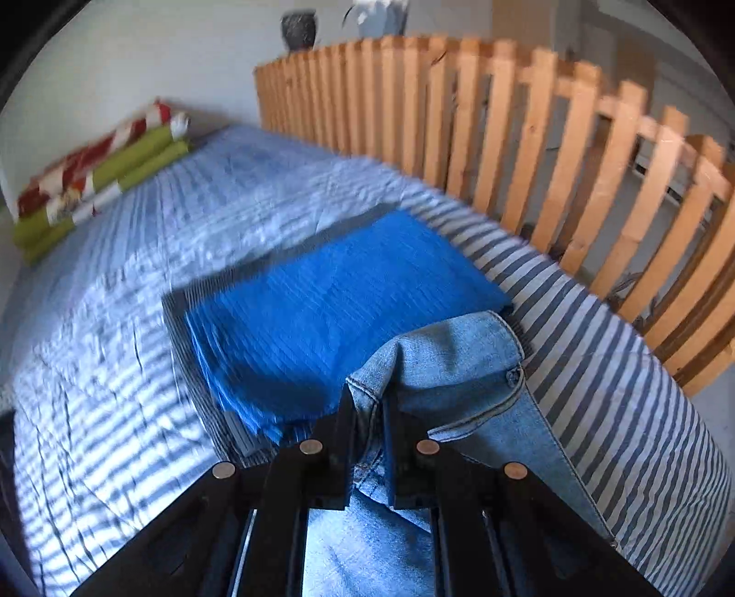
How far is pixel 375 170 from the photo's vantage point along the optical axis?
0.49 m

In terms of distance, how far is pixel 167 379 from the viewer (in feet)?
0.77

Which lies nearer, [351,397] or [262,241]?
[351,397]

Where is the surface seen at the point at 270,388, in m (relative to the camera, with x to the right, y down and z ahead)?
(-0.060, 0.044, 0.167)

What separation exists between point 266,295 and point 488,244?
27.1cm

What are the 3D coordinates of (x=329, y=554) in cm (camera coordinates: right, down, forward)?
(-2.2, 13.9, 12.3)

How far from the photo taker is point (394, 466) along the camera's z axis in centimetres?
7.4

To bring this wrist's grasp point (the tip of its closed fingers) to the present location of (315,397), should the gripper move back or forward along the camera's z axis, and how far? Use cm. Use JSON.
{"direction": "forward", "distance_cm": 4.0}

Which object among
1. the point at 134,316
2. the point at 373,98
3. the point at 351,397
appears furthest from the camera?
the point at 373,98

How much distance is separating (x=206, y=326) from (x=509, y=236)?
0.37 metres

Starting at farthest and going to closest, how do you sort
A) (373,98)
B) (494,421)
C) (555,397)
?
(373,98), (555,397), (494,421)

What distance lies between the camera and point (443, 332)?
5.86 inches

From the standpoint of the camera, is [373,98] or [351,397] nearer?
[351,397]

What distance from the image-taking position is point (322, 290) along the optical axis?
215 millimetres

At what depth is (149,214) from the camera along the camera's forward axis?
49.7cm

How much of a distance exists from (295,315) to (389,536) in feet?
0.52

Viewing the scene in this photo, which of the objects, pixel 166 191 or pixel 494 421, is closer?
pixel 494 421

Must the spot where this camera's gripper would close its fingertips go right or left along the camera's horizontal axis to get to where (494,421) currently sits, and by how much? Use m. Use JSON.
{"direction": "right", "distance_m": 0.074}

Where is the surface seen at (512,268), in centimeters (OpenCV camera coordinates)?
(17.1, -5.8, 30.0)

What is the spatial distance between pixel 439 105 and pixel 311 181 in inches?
10.45

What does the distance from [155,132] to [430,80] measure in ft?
3.19

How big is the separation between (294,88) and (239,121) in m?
0.80

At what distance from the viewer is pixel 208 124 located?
3.549 feet

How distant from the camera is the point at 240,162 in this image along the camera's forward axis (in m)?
0.62

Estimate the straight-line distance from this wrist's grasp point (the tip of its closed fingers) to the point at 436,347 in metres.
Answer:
0.04

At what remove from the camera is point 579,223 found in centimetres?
27.3

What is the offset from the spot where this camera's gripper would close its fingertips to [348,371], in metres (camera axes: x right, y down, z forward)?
(-0.012, -0.003, 0.048)
